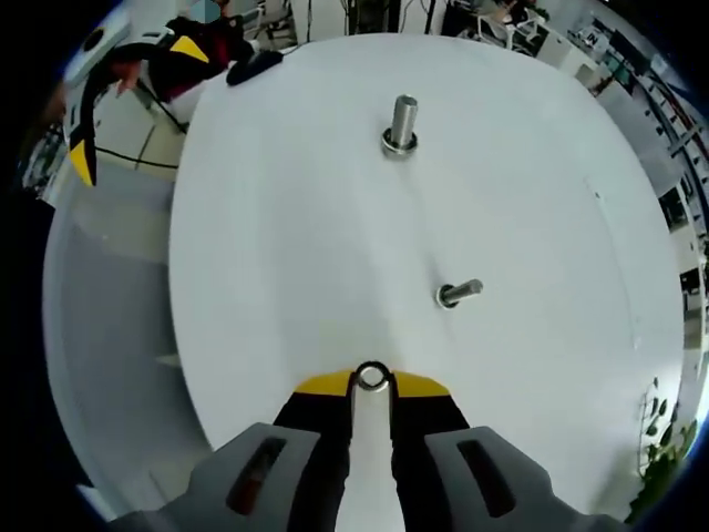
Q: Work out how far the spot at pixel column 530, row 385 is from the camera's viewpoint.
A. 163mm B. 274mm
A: A
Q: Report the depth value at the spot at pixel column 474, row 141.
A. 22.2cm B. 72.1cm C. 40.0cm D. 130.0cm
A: A
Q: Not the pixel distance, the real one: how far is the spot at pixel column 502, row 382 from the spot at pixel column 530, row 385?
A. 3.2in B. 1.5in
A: B
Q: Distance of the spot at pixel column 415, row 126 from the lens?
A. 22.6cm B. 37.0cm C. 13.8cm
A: A
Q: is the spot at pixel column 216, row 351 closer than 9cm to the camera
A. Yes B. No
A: B
